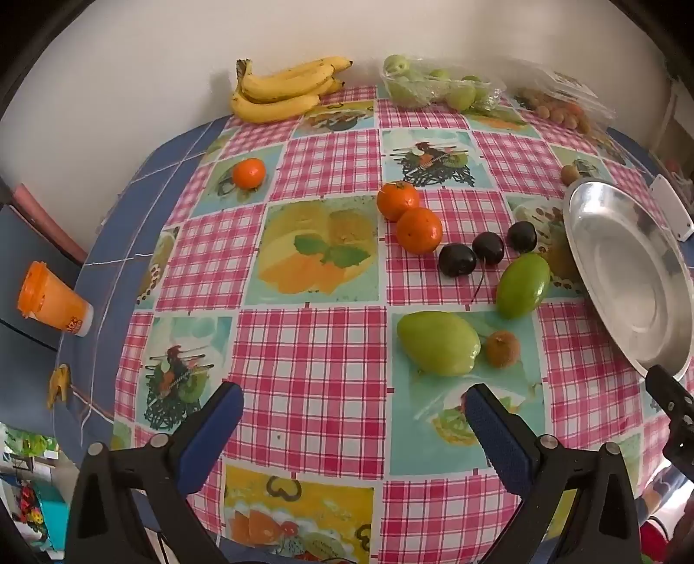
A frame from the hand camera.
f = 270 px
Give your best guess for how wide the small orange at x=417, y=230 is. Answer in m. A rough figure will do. Somewhere near 0.04 m.
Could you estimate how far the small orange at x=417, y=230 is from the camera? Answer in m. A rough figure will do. 0.19 m.
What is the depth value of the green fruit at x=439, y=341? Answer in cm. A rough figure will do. I'd say 15 cm.
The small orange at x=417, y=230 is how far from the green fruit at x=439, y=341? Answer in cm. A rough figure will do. Estimated: 9 cm.
